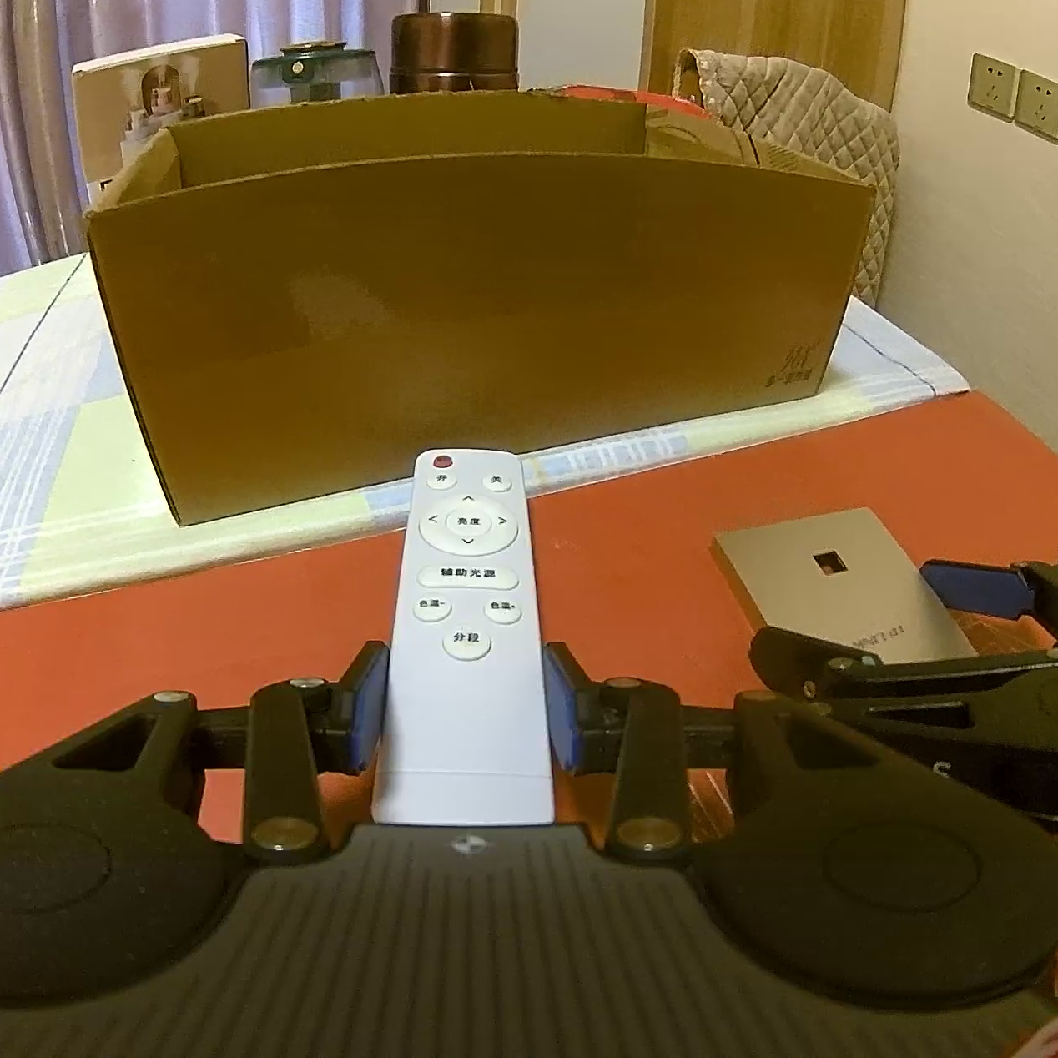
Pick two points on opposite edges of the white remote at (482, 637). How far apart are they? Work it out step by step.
Physical size ~ 3.7 cm
Opposite edges: (392, 637), (541, 637)
Size in pixels = 541 - 392 = 149 px
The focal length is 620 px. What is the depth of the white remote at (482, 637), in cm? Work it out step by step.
Depth = focal length * physical size / size in pixels = 620 * 3.7 / 149 = 15.4 cm
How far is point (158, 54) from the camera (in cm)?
31.1
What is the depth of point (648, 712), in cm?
9.2
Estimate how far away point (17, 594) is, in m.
0.20
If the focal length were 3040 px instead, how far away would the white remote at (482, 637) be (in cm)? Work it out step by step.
Depth = focal length * physical size / size in pixels = 3040 * 3.7 / 149 = 75.5 cm
